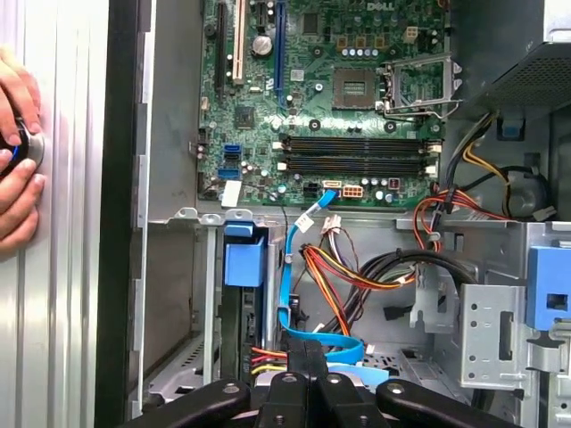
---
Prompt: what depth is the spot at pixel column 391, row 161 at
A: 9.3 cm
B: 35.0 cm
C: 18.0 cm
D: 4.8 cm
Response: B: 35.0 cm

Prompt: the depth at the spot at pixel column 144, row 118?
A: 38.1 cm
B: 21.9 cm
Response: B: 21.9 cm

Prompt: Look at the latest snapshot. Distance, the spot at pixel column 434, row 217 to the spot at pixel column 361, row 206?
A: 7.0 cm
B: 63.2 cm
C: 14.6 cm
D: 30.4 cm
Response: A: 7.0 cm

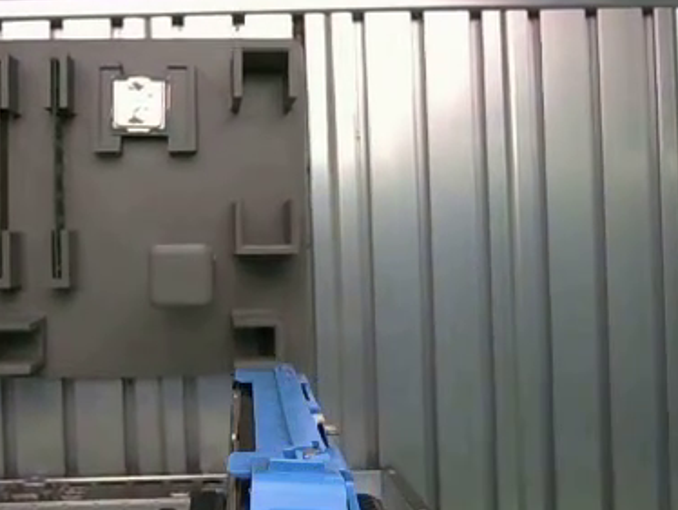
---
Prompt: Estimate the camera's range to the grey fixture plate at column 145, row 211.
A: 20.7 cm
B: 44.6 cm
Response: B: 44.6 cm

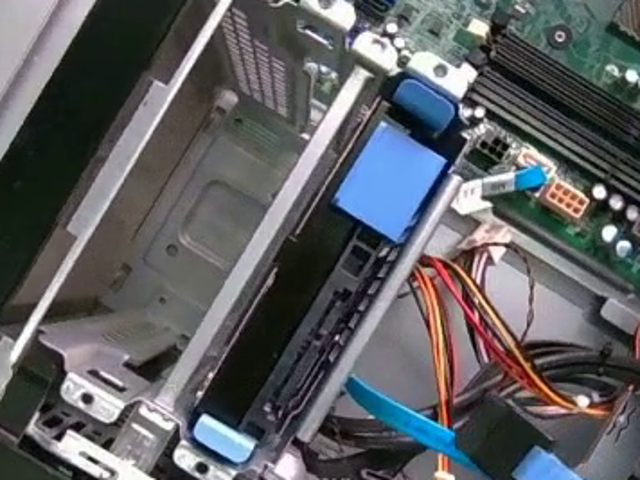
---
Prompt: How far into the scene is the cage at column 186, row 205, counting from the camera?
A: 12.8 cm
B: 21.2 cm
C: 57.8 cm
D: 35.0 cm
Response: D: 35.0 cm

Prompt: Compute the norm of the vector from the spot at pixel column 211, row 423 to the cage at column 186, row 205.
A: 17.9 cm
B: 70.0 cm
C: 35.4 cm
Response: A: 17.9 cm

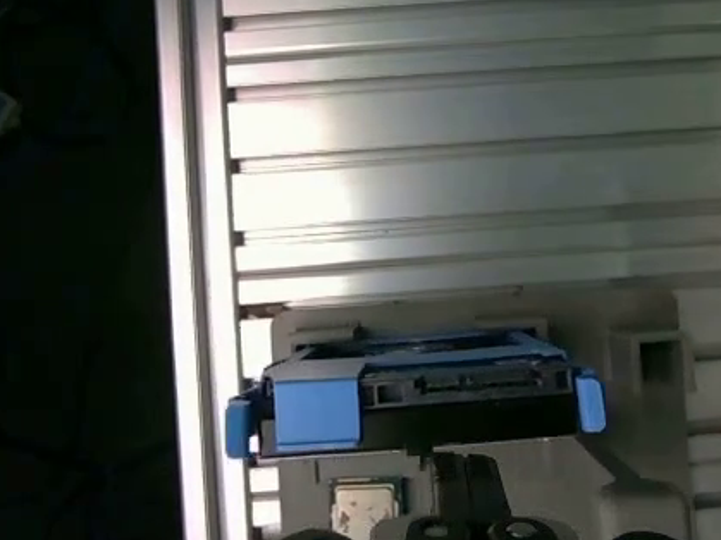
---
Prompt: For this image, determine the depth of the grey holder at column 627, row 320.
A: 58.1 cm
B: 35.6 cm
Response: B: 35.6 cm

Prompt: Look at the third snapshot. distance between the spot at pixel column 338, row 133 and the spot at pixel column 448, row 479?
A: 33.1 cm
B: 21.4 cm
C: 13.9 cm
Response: C: 13.9 cm

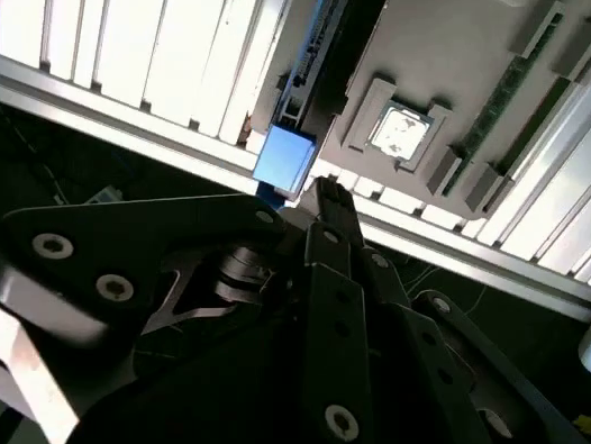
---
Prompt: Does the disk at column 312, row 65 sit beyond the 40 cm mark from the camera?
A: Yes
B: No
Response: B: No

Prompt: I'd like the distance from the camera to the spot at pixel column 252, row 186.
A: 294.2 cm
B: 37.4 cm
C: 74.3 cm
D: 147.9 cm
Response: B: 37.4 cm

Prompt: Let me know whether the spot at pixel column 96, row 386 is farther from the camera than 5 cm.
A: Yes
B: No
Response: A: Yes

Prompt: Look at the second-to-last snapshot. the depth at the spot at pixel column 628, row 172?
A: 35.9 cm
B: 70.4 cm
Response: A: 35.9 cm

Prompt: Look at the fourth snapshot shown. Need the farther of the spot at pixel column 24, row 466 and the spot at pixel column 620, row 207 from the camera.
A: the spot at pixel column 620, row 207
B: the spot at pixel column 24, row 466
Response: B: the spot at pixel column 24, row 466

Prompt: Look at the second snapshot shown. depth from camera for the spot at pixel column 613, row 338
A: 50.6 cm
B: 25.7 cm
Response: A: 50.6 cm

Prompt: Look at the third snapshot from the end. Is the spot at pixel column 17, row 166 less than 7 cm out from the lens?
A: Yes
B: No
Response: B: No

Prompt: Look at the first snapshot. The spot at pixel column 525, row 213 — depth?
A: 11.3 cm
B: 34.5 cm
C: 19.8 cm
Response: B: 34.5 cm

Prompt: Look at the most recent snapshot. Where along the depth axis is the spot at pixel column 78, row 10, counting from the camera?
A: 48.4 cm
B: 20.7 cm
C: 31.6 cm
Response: C: 31.6 cm

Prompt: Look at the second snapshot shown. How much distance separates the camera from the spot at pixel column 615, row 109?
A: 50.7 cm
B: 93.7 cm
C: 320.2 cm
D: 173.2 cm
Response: A: 50.7 cm

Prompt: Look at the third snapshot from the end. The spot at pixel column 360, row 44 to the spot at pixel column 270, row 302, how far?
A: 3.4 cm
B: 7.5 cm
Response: B: 7.5 cm

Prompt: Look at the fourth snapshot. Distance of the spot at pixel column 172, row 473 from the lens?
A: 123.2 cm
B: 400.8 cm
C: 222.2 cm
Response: A: 123.2 cm

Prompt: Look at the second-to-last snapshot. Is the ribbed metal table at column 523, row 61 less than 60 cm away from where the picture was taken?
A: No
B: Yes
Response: B: Yes

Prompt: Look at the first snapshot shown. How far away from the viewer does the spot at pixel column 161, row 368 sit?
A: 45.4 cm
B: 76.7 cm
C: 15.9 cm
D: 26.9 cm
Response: D: 26.9 cm

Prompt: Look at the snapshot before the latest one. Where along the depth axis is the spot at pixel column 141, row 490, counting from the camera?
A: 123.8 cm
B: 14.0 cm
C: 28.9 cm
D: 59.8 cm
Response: A: 123.8 cm

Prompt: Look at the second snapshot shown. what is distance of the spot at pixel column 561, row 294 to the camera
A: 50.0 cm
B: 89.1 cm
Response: A: 50.0 cm

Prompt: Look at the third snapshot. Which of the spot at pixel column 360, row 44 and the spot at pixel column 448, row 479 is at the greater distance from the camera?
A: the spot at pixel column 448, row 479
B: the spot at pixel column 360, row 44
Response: A: the spot at pixel column 448, row 479

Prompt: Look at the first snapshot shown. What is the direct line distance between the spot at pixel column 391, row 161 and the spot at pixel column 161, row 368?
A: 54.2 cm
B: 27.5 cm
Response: B: 27.5 cm

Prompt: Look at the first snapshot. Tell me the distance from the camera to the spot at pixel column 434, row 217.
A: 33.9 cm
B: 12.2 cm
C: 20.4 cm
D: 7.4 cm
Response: A: 33.9 cm

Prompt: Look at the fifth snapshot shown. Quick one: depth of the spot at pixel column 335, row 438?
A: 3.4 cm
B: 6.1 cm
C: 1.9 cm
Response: B: 6.1 cm

